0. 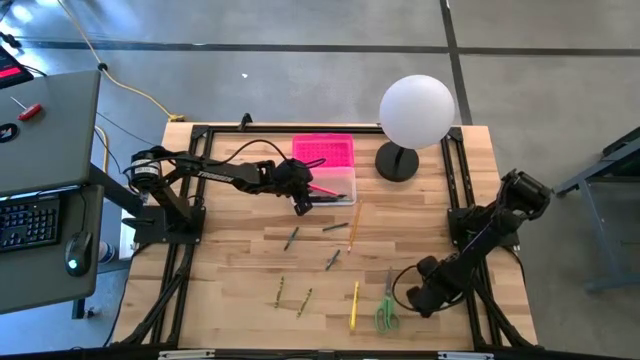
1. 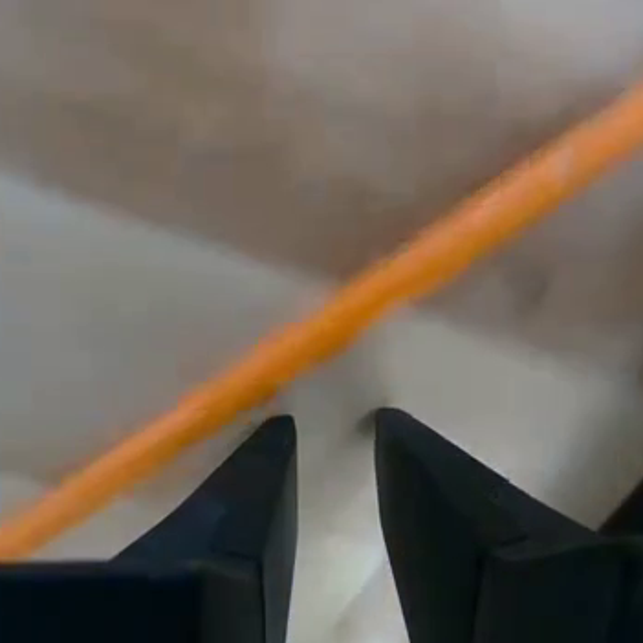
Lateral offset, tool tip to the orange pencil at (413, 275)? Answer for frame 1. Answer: Right 1.2 cm.
